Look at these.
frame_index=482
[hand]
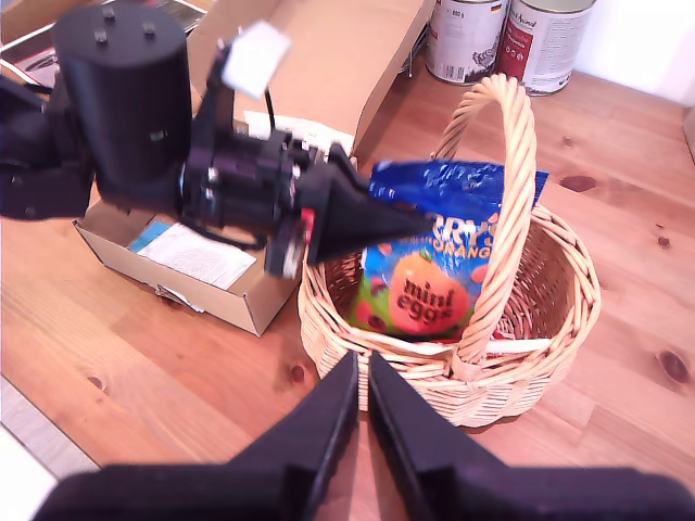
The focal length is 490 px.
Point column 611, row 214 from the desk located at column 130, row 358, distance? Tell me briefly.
I get 51.7 cm.

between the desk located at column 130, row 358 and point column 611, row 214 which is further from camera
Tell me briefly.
The farther one is point column 611, row 214.

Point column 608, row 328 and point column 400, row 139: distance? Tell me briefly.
32.9 cm

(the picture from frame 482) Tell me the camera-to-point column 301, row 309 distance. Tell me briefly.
About 35.9 cm.

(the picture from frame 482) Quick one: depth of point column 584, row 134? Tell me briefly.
Looks like 62.5 cm.

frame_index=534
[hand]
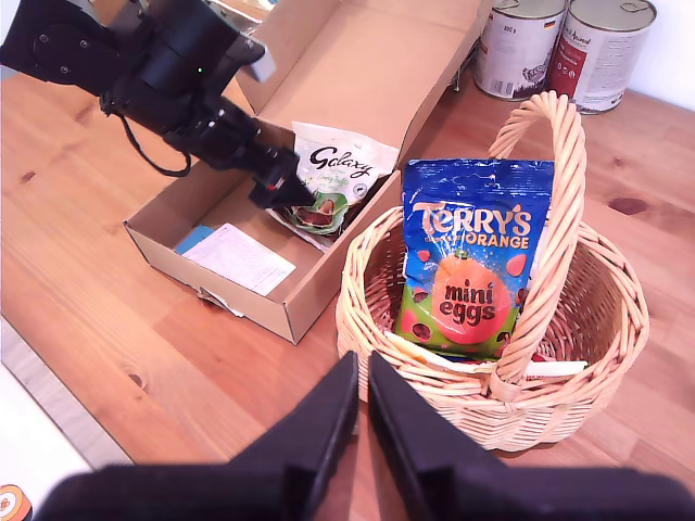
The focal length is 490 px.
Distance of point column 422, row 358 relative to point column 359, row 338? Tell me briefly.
Just about 4.4 cm.

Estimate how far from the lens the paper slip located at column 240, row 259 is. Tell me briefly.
52.7 cm.

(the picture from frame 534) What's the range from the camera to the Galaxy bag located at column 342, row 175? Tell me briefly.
Maybe 52.0 cm.

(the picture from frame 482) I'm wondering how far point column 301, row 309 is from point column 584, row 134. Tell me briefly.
Somewhere around 46.7 cm.

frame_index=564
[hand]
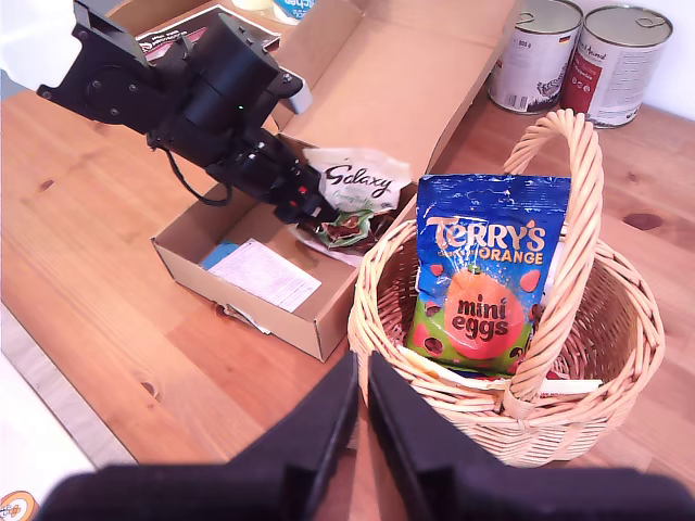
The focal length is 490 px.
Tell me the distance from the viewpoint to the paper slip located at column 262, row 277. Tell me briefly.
Its depth is about 52.3 cm.

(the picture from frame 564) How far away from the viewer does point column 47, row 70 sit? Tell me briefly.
Maybe 32.2 cm.

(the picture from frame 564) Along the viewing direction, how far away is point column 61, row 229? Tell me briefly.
Somewhere near 59.2 cm.

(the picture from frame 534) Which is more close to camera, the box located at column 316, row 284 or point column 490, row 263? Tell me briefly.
The closer one is point column 490, row 263.

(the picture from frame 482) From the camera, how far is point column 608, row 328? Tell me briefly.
It's 46.1 cm away.

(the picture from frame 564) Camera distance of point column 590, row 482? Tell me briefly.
The camera is 5.5 cm from point column 590, row 482.

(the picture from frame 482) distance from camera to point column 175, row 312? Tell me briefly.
The depth is 48.1 cm.

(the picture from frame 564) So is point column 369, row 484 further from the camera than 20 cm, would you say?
Yes

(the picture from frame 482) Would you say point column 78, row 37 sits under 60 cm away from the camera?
Yes

